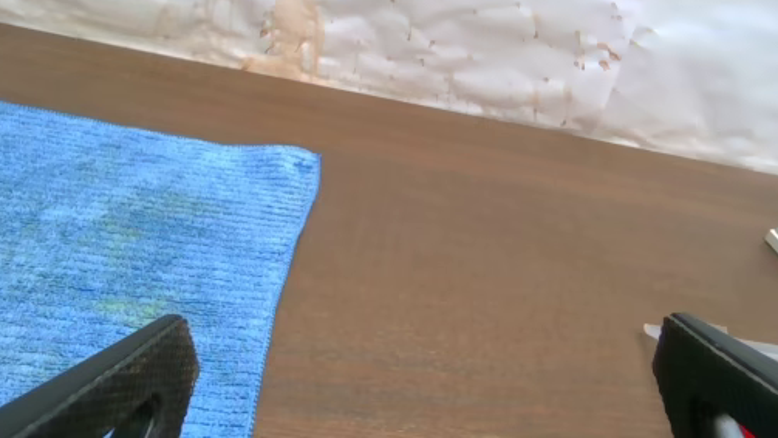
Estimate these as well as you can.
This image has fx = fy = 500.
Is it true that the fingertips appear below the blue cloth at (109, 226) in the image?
yes
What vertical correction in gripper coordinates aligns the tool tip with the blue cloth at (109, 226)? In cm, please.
11.4cm down
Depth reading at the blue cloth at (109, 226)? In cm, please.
33.4cm
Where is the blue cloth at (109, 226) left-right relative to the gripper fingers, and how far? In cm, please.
21.7cm to the left
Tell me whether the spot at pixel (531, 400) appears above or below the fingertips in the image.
below
